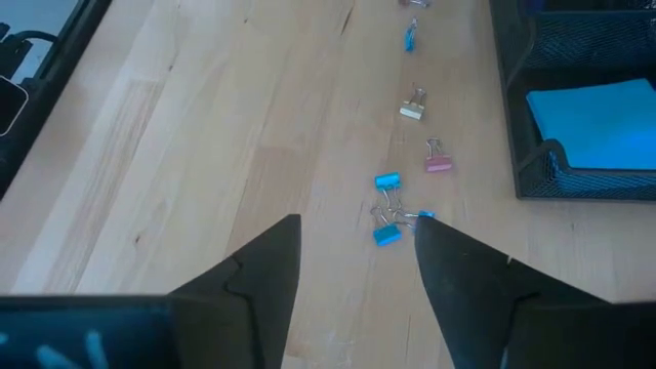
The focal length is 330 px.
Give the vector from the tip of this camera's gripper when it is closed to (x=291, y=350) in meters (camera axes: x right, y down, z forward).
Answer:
(-0.030, 0.079, 0.088)

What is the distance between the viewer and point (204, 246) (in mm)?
226

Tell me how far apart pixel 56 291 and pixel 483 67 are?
0.343 meters

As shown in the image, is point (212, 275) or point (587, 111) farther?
point (587, 111)

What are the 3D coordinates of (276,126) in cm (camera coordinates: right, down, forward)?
(-3.7, -4.3, 25.4)

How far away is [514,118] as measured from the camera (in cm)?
23.0

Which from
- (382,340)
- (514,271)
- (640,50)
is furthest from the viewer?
(640,50)

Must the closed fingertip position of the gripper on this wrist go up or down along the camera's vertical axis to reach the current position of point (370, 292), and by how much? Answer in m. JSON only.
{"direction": "down", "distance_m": 0.048}

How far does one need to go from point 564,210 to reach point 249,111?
0.228 meters

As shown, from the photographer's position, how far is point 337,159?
0.782 feet

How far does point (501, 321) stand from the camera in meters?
0.063

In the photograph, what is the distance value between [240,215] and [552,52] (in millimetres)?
240

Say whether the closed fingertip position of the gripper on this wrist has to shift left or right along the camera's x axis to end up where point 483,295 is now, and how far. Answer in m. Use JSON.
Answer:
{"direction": "right", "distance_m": 0.022}

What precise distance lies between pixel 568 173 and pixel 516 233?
0.160 ft

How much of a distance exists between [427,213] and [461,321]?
0.144 m

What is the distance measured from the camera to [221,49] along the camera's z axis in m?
0.286

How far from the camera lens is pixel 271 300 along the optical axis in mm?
80

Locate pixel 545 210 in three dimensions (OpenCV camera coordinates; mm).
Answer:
(139, 17, 210)

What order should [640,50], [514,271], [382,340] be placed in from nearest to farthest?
[514,271] → [382,340] → [640,50]

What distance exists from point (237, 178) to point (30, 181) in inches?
6.60

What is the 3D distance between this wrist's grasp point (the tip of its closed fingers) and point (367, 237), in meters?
0.110

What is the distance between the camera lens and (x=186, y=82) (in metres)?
0.278

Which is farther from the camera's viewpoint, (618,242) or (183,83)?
(183,83)

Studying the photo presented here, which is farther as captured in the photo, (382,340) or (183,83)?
(183,83)

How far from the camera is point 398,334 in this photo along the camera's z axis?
0.194 meters

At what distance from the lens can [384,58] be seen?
10.44 inches

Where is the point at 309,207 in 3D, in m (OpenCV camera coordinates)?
(-0.011, 0.016, 0.228)
